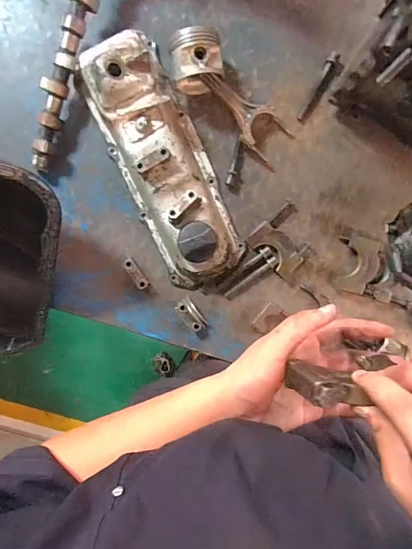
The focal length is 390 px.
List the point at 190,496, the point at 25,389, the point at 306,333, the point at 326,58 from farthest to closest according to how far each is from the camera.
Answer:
the point at 25,389, the point at 326,58, the point at 306,333, the point at 190,496

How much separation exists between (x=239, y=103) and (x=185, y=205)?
7.25 inches

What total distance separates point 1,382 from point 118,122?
1227 millimetres

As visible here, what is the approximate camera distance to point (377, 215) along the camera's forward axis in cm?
71.4

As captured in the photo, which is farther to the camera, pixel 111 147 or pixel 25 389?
pixel 25 389

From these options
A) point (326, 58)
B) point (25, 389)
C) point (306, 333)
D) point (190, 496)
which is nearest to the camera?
point (190, 496)

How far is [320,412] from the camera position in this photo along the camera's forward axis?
14.46 inches

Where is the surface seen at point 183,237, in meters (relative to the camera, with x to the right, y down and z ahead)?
(-0.037, -0.055, 0.631)

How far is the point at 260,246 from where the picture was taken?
68.8 centimetres

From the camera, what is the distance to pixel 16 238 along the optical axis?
76.0cm

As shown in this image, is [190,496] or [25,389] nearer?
[190,496]

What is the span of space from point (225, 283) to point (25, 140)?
1.463ft

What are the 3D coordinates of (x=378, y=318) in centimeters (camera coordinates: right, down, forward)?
(31.0, 8.3, 71.4)

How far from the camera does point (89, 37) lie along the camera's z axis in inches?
26.39

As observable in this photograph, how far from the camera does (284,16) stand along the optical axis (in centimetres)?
68.6

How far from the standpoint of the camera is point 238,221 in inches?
27.42

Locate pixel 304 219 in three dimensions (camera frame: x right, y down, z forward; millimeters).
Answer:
(170, -92, 702)

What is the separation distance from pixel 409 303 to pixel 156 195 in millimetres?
485

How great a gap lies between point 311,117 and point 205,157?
188 millimetres

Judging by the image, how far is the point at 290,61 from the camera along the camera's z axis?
683 millimetres

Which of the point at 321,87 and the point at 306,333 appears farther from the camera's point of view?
the point at 321,87

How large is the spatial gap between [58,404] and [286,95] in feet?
4.437

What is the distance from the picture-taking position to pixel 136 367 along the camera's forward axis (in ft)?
4.514
